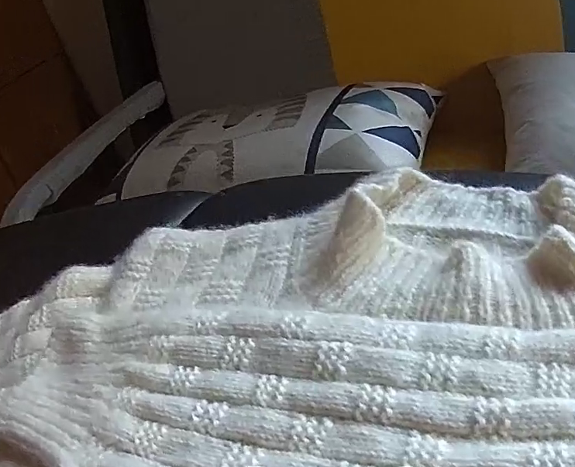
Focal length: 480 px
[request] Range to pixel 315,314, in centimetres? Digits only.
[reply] 18.1
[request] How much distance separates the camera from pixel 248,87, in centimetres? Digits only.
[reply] 88.9
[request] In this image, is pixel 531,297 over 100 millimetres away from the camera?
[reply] Yes
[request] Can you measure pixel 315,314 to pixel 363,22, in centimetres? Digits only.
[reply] 69.1
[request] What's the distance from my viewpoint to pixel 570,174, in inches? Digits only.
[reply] 18.4
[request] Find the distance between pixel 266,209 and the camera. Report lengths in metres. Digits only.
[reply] 0.321
